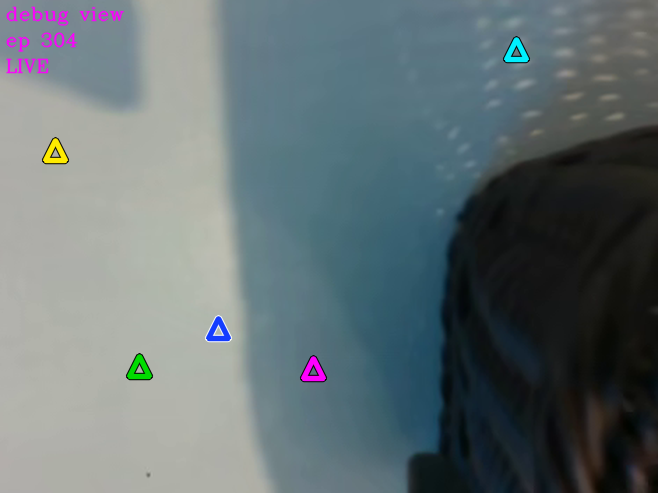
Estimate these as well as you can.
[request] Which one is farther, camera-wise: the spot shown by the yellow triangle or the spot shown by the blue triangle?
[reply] spot shown by the blue triangle
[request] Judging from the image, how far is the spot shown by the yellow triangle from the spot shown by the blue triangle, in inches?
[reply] 2.2
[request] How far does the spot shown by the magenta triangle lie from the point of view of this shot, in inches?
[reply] 7.4
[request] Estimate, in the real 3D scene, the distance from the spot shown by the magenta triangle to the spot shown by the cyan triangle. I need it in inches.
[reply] 3.6
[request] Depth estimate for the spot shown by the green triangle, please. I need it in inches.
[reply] 6.9
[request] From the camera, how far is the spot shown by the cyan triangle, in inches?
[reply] 6.3
